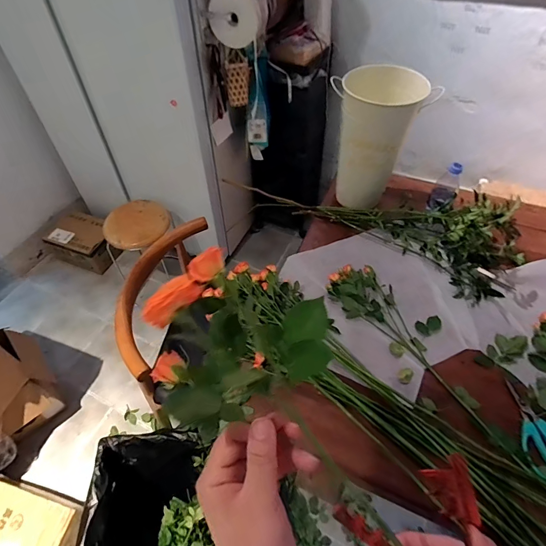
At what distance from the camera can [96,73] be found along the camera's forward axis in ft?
4.178

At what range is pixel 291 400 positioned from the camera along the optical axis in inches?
27.99

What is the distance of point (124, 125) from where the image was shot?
1423mm

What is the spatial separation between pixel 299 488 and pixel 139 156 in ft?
4.801

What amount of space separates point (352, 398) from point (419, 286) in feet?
1.142

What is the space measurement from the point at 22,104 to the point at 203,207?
1.122 m

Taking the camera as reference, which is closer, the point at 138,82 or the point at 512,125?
the point at 138,82

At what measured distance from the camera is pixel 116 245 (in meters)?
1.417

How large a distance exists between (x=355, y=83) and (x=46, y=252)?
180.9cm

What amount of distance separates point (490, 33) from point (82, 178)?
1.889 metres

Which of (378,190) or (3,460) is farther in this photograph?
(3,460)

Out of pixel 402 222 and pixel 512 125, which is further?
pixel 512 125

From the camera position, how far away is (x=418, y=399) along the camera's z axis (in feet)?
2.360

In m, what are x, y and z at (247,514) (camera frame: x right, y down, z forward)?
(-0.018, 0.167, 0.250)

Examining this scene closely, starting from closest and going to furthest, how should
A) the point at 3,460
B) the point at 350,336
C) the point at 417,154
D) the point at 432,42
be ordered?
the point at 350,336 → the point at 3,460 → the point at 432,42 → the point at 417,154

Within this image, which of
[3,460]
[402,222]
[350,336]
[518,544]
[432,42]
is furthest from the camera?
[432,42]

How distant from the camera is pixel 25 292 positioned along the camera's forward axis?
1.748 meters

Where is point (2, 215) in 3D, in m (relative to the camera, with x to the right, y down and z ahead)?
(-1.403, -0.299, 1.730)

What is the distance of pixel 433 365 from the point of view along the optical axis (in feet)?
2.504

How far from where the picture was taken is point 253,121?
139.9cm

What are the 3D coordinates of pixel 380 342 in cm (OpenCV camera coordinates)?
(23.4, 15.2, 79.7)

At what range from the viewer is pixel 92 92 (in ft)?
4.407

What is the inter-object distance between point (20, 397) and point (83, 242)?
0.848 m
